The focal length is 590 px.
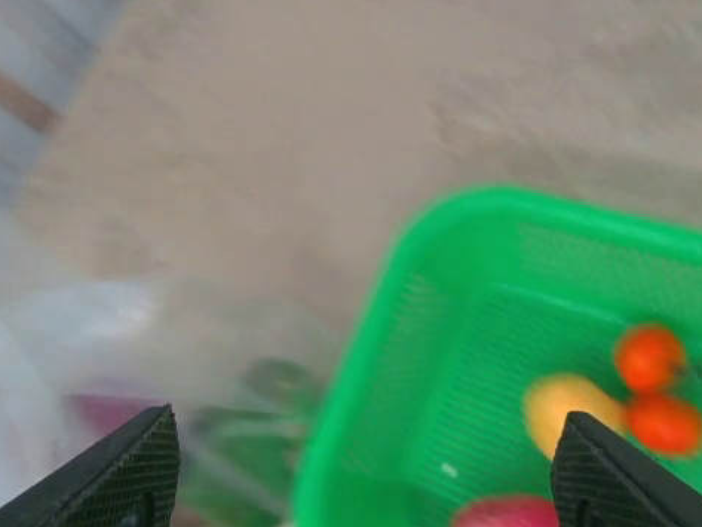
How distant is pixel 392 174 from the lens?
50.9cm

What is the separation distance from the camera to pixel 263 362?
489 mm

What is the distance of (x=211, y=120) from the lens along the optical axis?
1.983 ft

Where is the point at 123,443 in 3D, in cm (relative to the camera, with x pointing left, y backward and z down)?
(3.1, -8.1, 2.5)

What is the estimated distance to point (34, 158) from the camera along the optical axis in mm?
751

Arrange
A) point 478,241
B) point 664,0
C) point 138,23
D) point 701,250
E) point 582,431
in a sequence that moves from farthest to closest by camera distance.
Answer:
point 138,23 > point 664,0 > point 478,241 > point 701,250 > point 582,431

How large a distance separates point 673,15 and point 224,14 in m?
0.459

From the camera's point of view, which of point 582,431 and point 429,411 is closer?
point 582,431

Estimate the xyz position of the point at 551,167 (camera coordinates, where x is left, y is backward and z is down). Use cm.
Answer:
(-16.1, -46.2, -7.7)

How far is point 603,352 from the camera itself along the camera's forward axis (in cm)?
40.0

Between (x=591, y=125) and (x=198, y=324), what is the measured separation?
1.226 feet

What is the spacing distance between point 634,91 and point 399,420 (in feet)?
1.047

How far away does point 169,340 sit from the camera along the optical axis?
1.727 feet

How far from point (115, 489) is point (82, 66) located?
0.825m

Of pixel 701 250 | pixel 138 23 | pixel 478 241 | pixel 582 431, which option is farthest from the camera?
pixel 138 23

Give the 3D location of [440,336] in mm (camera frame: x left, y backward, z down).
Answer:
(-65, -424, 52)

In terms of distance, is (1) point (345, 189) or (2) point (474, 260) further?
(1) point (345, 189)

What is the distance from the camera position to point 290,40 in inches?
23.94

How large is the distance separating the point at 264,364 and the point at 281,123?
23.6 cm

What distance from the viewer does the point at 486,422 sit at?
0.411m

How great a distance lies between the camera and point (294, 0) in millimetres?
628

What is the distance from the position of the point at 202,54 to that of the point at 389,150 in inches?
10.67

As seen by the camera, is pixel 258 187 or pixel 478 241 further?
pixel 258 187
